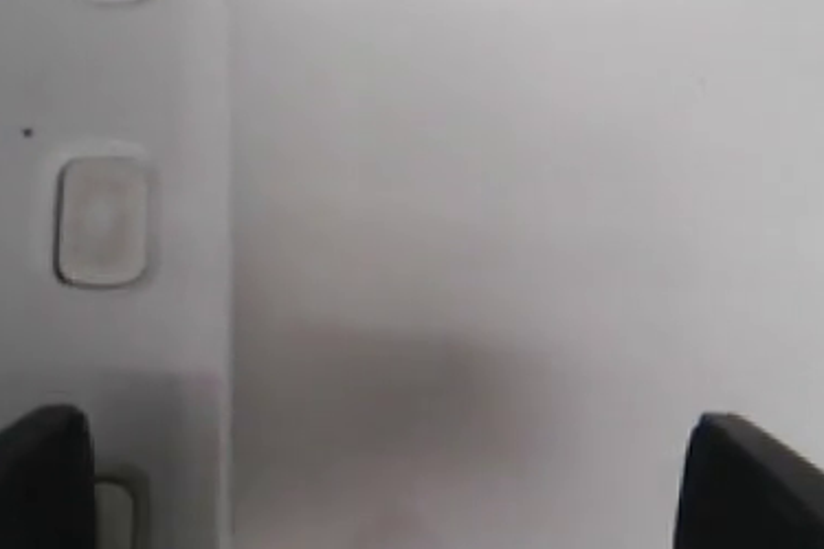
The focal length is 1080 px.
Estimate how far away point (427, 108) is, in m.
0.175
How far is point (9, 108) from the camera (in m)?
0.138
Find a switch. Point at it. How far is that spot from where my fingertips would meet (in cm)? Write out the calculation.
Where the fingertips would meet: at (388, 543), depth ≈ 12.0 cm
Switch: at (99, 249), depth ≈ 13.3 cm
Ahead = object depth − fingertip depth = 13.3 − 12.0 = 1.3 cm
Right of the fingertips ≈ -3.5 cm
Down from the fingertips ≈ -3.2 cm
Straight-line distance = √(ahead² + right² + down²) = √(1.3² + (-3.5)² + (-3.2)²) = 4.9 cm
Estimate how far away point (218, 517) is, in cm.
12.7
